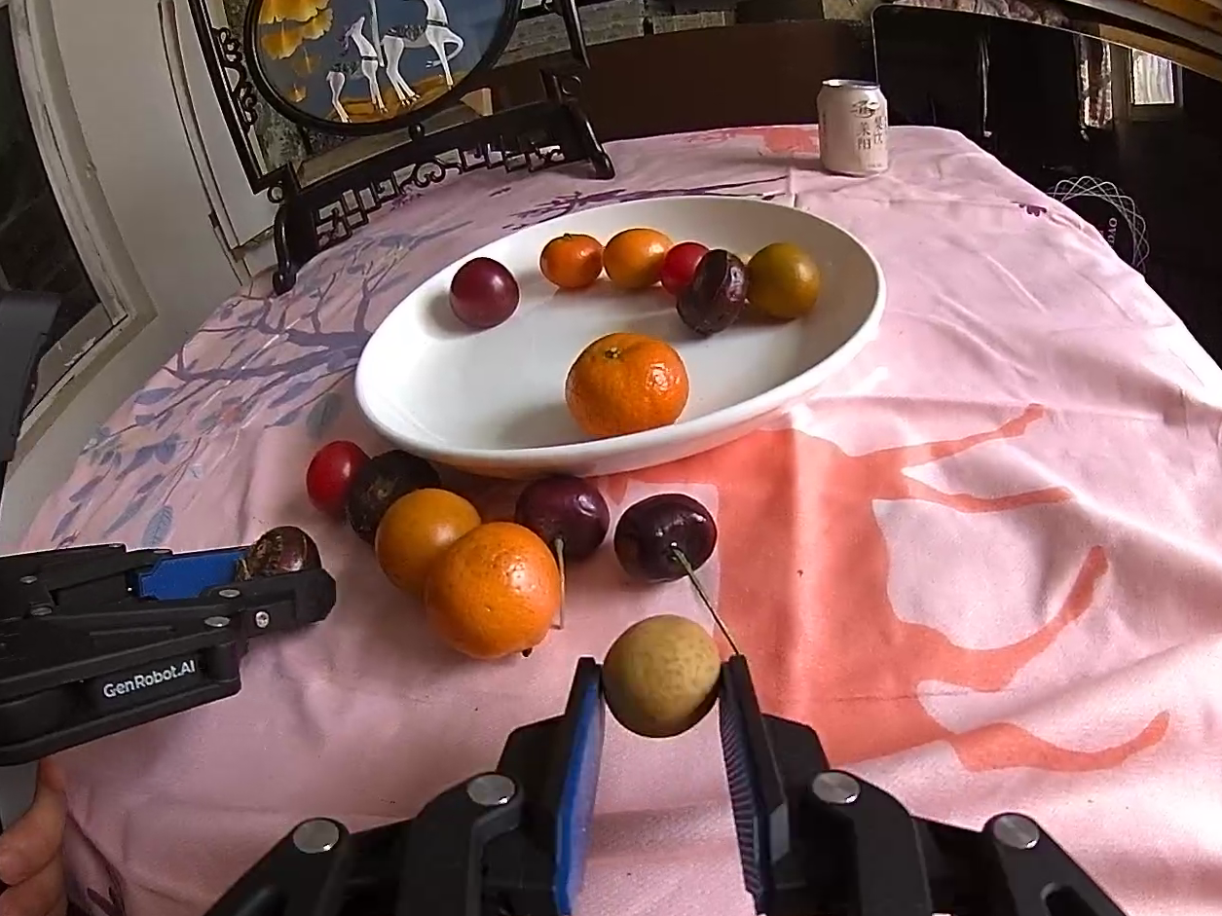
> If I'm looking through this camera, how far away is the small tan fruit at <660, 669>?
It's 4.4 in away.
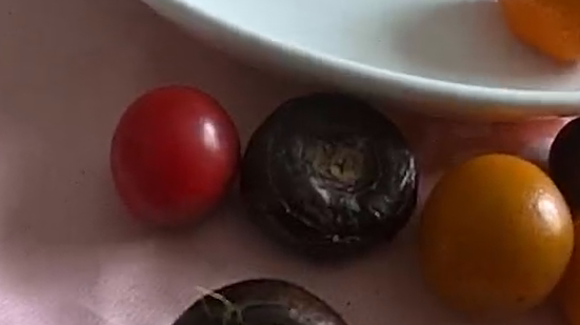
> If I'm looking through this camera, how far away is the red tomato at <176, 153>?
It's 5.6 in away.
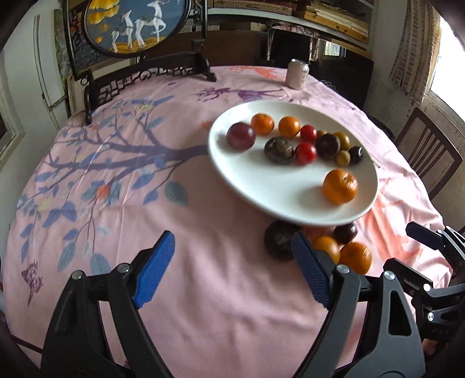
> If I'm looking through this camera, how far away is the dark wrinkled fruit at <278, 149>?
It's 8.9 in away.
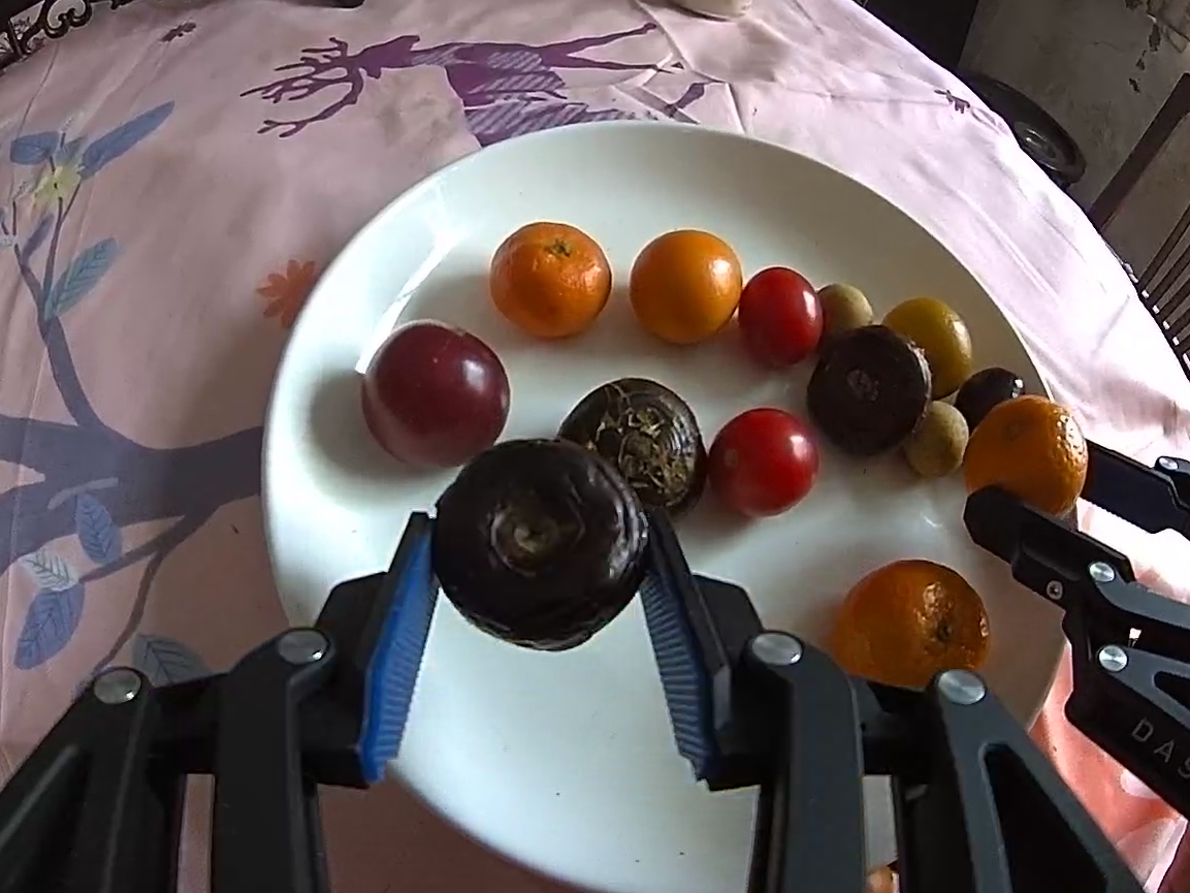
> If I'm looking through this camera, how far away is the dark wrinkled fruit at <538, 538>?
It's 4.3 in away.
